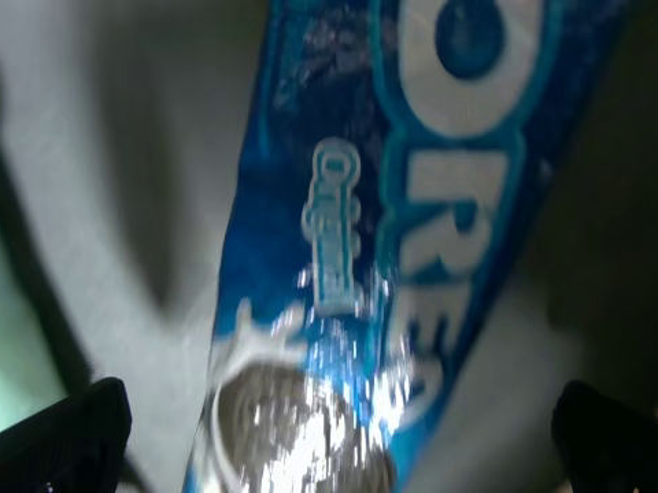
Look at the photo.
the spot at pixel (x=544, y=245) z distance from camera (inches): 4.0
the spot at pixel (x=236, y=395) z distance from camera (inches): 3.7
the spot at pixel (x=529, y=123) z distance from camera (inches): 2.8
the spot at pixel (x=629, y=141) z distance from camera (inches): 3.7
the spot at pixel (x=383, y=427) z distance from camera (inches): 3.5
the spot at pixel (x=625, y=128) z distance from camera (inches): 3.6
